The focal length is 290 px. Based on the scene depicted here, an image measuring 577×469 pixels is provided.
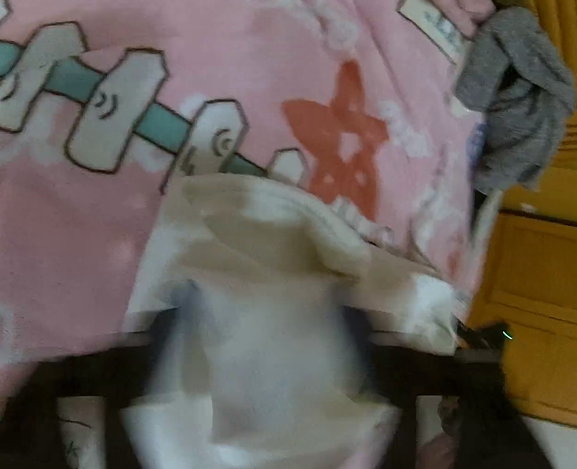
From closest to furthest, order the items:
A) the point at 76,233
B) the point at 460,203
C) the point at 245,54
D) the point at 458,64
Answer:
the point at 76,233 → the point at 245,54 → the point at 458,64 → the point at 460,203

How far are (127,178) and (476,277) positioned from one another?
42.51 inches

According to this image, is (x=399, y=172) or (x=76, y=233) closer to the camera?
(x=76, y=233)

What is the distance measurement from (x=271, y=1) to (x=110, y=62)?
135 millimetres

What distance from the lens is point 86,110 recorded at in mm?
108

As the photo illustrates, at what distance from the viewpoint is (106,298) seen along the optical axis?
0.136 meters

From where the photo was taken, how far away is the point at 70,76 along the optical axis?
3.80 inches

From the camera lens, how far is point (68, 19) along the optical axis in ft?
0.271

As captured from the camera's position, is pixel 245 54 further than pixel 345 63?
No

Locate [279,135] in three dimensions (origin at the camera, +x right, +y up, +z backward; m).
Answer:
(-0.006, 0.071, -0.197)

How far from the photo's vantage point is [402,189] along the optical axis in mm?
360

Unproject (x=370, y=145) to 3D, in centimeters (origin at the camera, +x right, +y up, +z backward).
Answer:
(8.8, 9.3, -28.7)

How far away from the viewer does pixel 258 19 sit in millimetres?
163

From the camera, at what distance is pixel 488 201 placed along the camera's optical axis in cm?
63.4

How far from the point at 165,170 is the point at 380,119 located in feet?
0.800

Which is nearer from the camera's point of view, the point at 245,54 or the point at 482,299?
the point at 245,54

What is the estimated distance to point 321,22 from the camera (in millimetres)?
206

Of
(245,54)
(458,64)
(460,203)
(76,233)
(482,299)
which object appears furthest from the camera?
(482,299)

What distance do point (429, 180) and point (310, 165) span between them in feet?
0.884

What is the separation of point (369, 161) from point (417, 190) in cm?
14.0

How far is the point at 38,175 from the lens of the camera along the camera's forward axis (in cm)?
9.9

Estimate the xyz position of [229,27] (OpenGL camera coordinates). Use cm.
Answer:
(-3.6, 13.5, -14.9)

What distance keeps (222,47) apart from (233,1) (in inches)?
1.63
